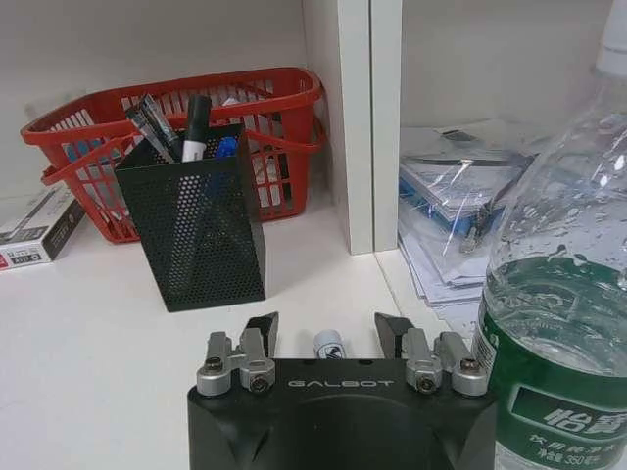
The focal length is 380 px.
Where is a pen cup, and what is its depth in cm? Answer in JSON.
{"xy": [201, 223], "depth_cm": 23.8}
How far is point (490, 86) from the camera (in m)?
0.488
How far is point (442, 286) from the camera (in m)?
0.258
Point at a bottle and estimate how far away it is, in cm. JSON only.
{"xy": [558, 323], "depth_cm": 11.2}
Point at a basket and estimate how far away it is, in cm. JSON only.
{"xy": [279, 103], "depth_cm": 29.6}
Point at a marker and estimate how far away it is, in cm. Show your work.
Position in the image: (327, 344)
Edges: (313, 344), (342, 344)
Size in pixels = 342 − 313 = 29 px
Physical size ≈ 1.6 cm
Depth = focal length × physical size / size in pixels = 380 × 1.6 / 29 = 21.0 cm
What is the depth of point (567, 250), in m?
0.107
